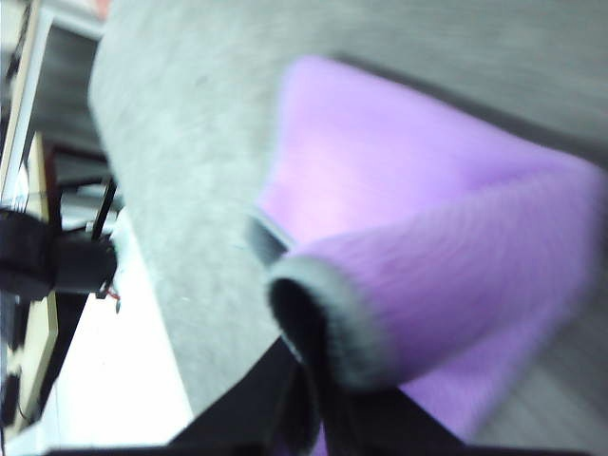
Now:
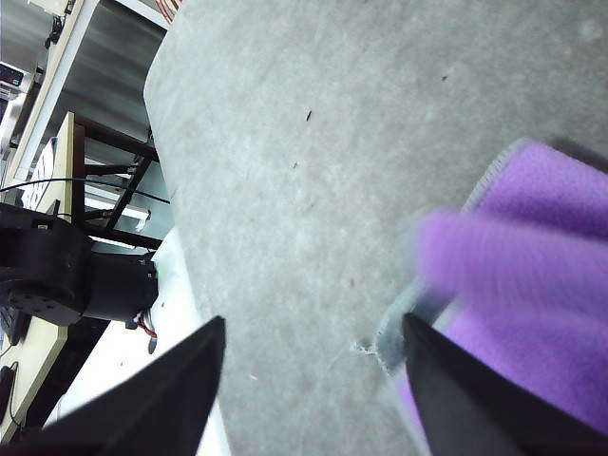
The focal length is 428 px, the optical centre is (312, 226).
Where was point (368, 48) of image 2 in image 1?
[232, 14]
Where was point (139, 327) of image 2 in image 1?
[107, 295]
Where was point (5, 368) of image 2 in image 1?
[10, 376]
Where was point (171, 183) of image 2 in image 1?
[117, 168]
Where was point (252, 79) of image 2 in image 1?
[162, 62]
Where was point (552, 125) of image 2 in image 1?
[334, 41]
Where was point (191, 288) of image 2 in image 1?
[139, 249]
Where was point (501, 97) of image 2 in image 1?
[308, 29]
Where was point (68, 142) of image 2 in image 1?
[38, 164]
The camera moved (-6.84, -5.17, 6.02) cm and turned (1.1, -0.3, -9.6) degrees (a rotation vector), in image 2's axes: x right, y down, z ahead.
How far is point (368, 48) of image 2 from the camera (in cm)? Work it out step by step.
Same point in image 1: (232, 14)
Lens distortion: small
With the camera's turn undone = (232, 14) rotated by (-1.1, 0.3, 9.6) degrees = (270, 14)
Shift in x = 270 − 368 = -98 px
Pixels from centre = 270 − 312 = -42 px
Depth = (focal length × move right − pixels from centre × move ahead) ÷ shift = (428 × (-6.84) − (-42) × 6.02) ÷ (-98) = (-2927.52 − (-252.84)) ÷ (-98) = -2674.68 ÷ (-98) = 27.3 cm
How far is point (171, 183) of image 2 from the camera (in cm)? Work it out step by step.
Same point in image 1: (117, 168)
Lens distortion: small
With the camera's turn undone = (117, 168) rotated by (-1.1, 0.3, 9.6) degrees = (132, 145)
Shift in x = 132 − 171 = -39 px
Pixels from centre = 132 − 312 = -180 px
Depth = (focal length × move right − pixels from centre × move ahead) ÷ shift = (428 × (-6.84) − (-180) × 6.02) ÷ (-39) = (-2927.52 − (-1083.6)) ÷ (-39) = -1843.92 ÷ (-39) = 47.3 cm
